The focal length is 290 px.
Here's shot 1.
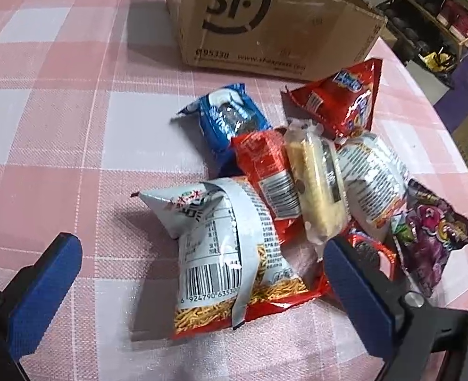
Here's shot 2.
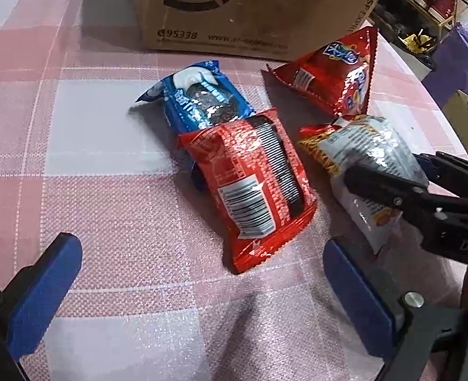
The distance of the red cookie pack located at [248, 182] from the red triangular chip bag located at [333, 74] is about 0.114 m.
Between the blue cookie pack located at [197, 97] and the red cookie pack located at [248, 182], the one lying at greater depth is the blue cookie pack.
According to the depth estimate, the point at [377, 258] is 0.183 m from the camera.
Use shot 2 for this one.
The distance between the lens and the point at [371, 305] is 0.078 m.
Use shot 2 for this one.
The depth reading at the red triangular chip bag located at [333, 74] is 0.189 m.
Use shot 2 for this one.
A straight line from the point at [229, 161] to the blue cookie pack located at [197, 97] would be 0.050 m long.
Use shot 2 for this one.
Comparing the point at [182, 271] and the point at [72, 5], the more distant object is the point at [72, 5].
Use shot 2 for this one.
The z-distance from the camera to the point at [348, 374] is 0.138 m.
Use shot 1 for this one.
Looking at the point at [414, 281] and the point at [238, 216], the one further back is the point at [414, 281].
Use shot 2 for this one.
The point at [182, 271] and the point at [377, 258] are 0.133 m apart.
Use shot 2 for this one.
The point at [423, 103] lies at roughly 0.343 m from the camera.
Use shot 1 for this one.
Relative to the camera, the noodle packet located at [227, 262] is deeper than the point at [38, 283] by 0.060 m.
